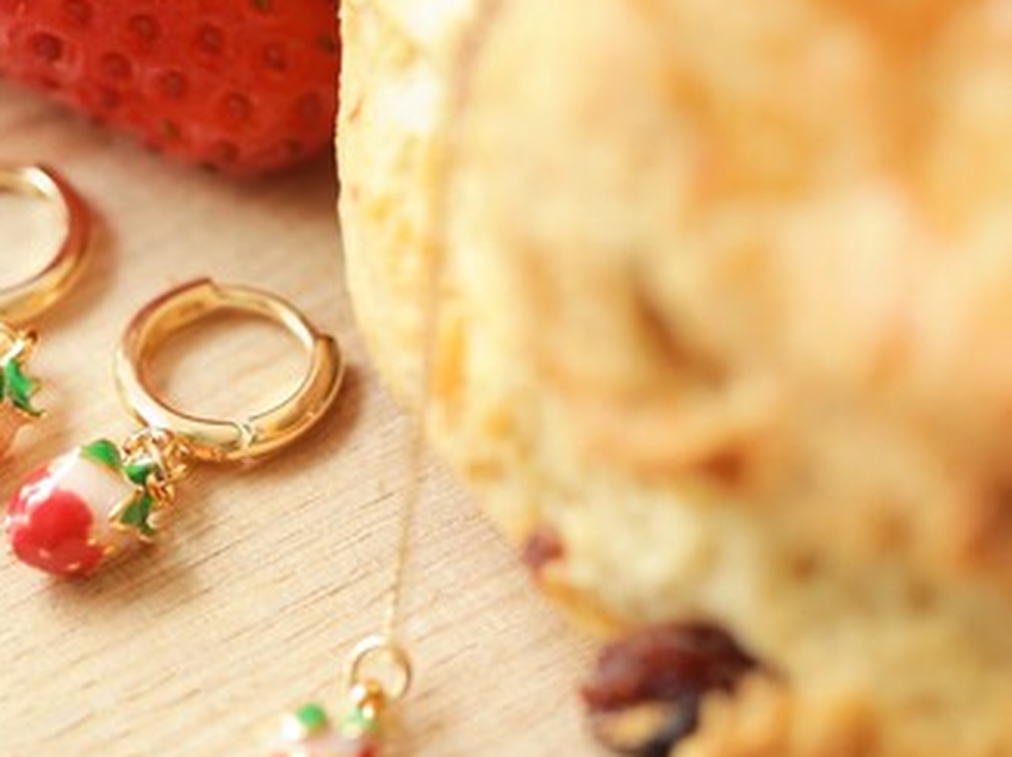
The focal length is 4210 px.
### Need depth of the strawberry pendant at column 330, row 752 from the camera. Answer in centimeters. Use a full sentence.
The estimated depth of the strawberry pendant at column 330, row 752 from the camera is 19.8 cm.

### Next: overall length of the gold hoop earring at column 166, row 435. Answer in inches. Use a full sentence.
End to end, the gold hoop earring at column 166, row 435 spans about 0.7 in.

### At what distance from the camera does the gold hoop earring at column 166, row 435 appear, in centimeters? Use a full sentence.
The range from the camera to the gold hoop earring at column 166, row 435 is 21.4 cm.

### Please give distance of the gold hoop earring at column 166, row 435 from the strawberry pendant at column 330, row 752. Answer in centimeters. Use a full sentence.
The Euclidean distance from the gold hoop earring at column 166, row 435 to the strawberry pendant at column 330, row 752 measures 2.3 cm.

